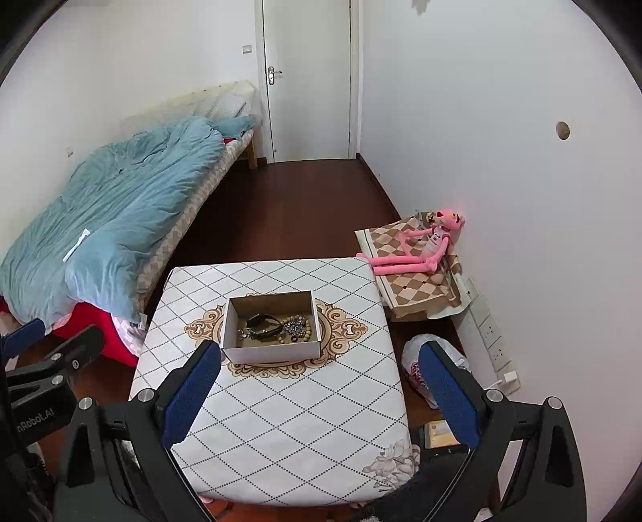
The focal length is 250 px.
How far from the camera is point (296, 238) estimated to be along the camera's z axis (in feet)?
4.850

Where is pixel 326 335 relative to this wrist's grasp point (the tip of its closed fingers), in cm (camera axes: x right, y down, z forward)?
(1.3, 9.4, 37.7)

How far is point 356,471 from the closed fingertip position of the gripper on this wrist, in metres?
0.348

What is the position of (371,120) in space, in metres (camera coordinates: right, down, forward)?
(0.440, -1.292, 1.773)

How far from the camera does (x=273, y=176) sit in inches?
84.45

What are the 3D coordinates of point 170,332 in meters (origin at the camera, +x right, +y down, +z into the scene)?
(-0.357, 0.141, 0.505)

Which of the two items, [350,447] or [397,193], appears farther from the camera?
[397,193]

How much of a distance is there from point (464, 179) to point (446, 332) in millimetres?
622

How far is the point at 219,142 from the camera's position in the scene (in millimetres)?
1310

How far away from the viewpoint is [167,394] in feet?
0.222

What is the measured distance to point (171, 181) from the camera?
0.854m

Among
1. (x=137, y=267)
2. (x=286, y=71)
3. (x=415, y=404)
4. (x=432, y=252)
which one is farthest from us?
(x=286, y=71)

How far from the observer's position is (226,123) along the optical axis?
166.2cm

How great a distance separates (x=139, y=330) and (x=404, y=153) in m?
1.508

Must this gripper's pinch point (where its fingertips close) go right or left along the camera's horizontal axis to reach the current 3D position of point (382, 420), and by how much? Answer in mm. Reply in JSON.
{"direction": "right", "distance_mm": 111}

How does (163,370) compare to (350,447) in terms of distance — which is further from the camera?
(163,370)

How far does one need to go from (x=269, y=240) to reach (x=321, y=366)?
3.667 feet

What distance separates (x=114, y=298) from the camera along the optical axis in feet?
1.609

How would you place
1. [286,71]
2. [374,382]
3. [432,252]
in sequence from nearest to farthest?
[374,382]
[432,252]
[286,71]

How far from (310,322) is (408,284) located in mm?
521

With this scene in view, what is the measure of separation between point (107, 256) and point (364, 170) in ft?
7.327

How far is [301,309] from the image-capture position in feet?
1.759

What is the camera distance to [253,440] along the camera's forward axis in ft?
1.150

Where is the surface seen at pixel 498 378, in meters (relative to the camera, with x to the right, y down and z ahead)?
(0.578, 0.339, 0.590)

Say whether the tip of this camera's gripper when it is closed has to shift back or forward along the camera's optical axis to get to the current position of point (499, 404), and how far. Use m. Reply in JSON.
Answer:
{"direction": "back", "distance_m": 0.070}

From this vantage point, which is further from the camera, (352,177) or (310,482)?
(352,177)

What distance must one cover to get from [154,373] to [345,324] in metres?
0.445
